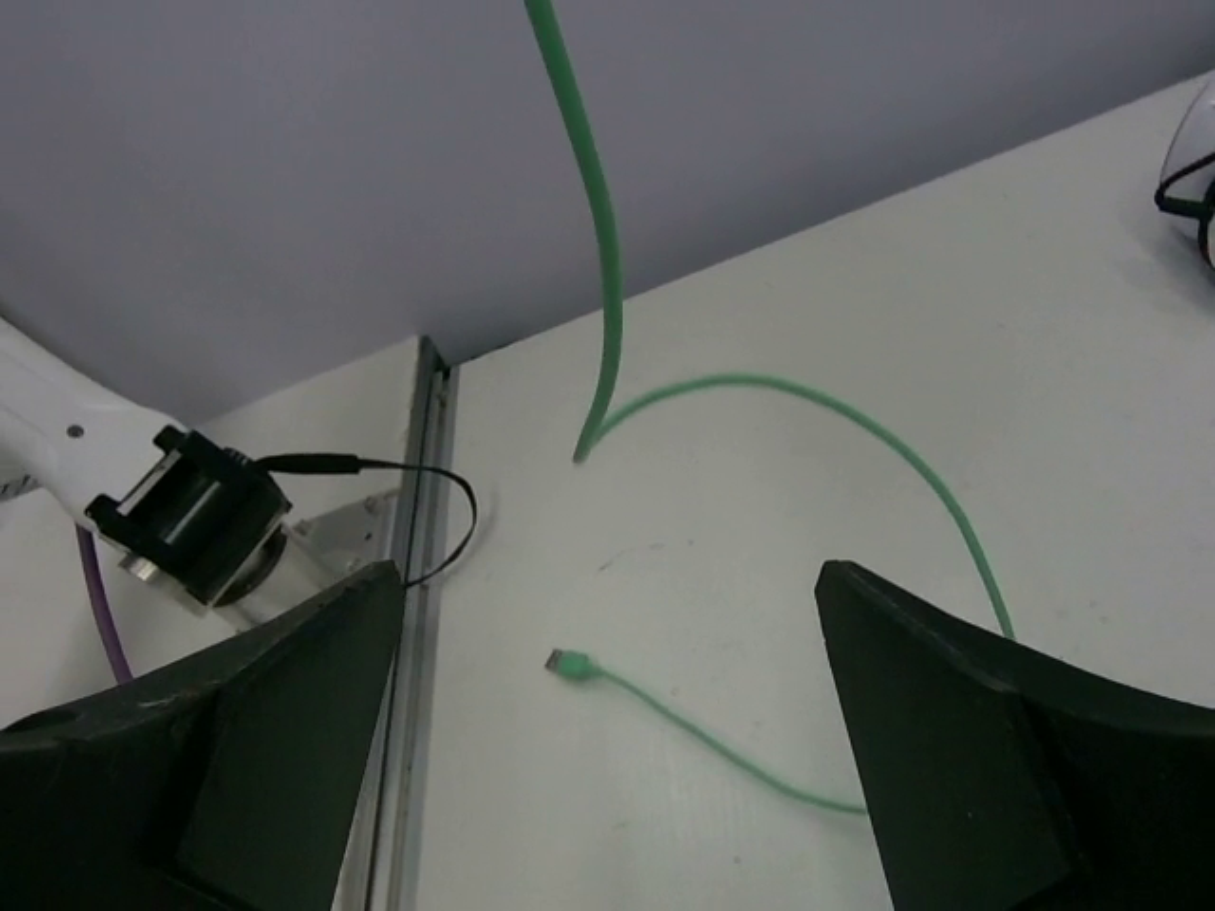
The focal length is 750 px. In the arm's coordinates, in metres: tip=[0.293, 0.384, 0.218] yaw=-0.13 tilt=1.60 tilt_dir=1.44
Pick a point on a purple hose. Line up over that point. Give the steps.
Purple hose: pixel (90, 558)
Going straight down, the gripper lands at: (813, 874)
Error right in the image: about -0.327 m
Error up in the image: about 0.145 m
Image right, in the arm's axes = (cos(yaw), sin(yaw)) = (cos(-0.13), sin(-0.13)) = (0.992, -0.130)
Image up, in the arm's axes = (-sin(yaw), cos(yaw)) = (0.130, 0.992)
Move = error right * image right + error up * image up = -0.327 * (0.992, -0.130) + 0.145 * (0.130, 0.992) = (-0.306, 0.186) m
New position = tip + move = (0.293, 0.384) + (-0.306, 0.186) = (-0.013, 0.570) m
Length of the move = sqrt((-0.306)^2 + 0.186^2) = 0.358 m
Lined up already (within 0.02 m)? 0.358 >= 0.02, so no
